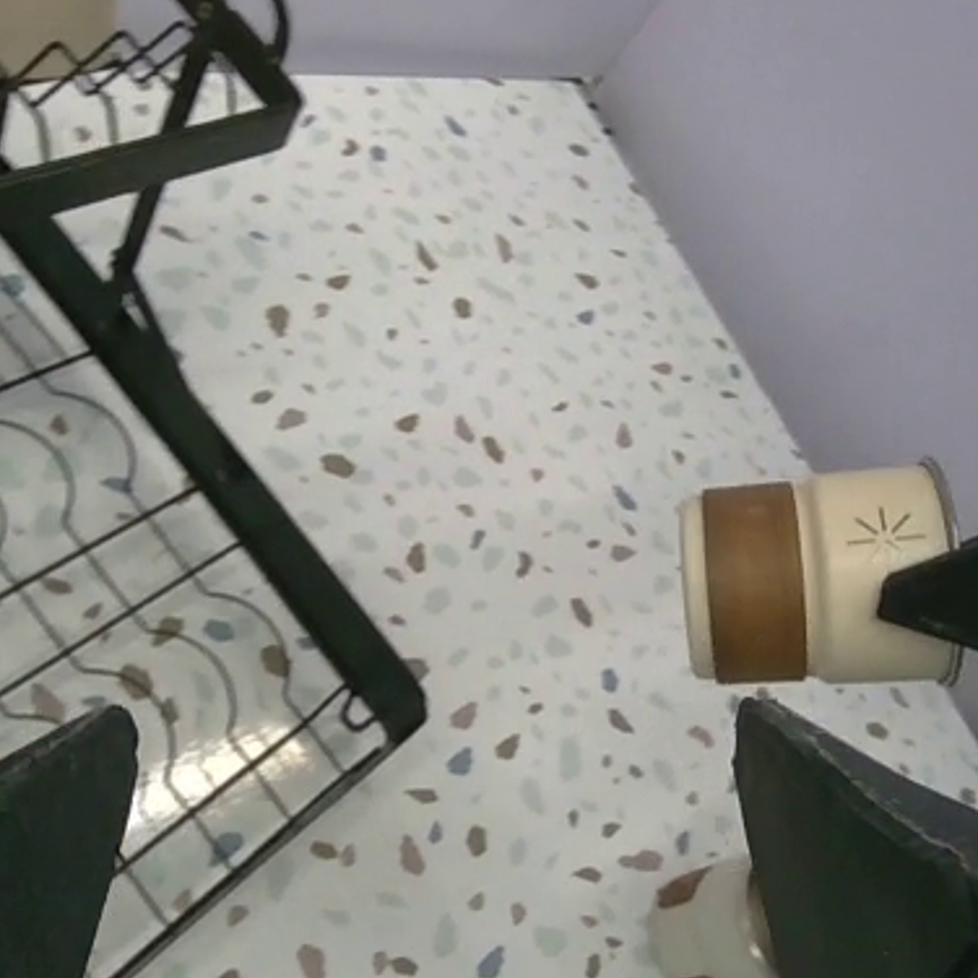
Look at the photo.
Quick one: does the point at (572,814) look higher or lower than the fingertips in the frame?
Lower.
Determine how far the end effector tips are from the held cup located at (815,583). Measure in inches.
8.0
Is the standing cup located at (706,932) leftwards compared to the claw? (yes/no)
No.
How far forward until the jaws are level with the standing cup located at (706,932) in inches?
4.6
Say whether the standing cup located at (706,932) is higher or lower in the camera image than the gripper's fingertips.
Lower.
